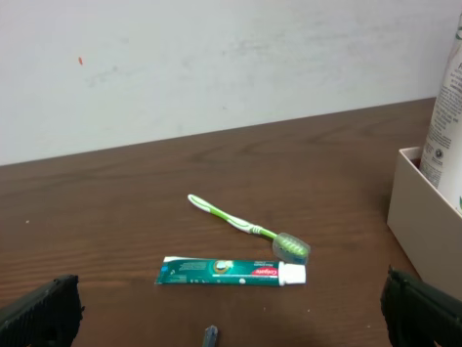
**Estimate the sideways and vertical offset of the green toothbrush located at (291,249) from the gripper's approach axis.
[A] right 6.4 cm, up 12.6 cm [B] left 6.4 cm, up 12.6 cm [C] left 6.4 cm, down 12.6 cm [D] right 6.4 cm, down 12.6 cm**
D

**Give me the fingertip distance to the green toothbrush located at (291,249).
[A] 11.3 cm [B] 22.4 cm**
B

